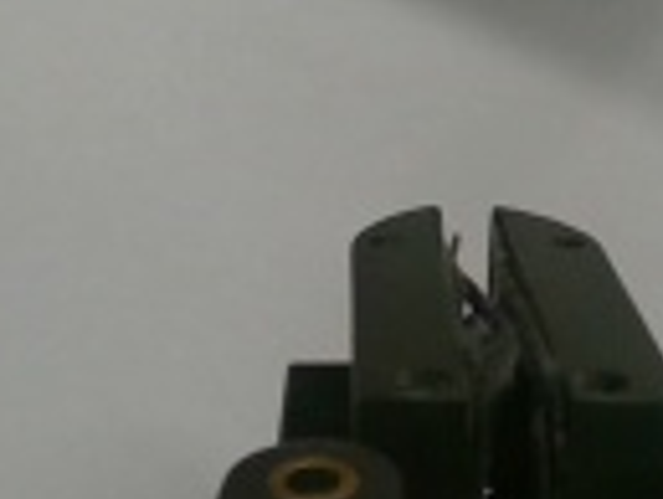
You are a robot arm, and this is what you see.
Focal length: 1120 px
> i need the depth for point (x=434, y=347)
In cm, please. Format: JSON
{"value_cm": 8.3}
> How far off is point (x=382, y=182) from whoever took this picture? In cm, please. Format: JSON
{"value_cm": 19.6}
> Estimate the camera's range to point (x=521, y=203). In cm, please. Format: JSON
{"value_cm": 19.2}
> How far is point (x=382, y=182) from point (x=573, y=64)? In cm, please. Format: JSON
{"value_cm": 4.3}
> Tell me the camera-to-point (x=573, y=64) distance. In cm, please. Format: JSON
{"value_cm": 20.4}
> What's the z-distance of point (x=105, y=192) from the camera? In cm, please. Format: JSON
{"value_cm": 20.0}
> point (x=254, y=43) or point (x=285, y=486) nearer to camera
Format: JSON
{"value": "point (x=285, y=486)"}
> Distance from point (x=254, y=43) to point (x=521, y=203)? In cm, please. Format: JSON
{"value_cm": 6.1}
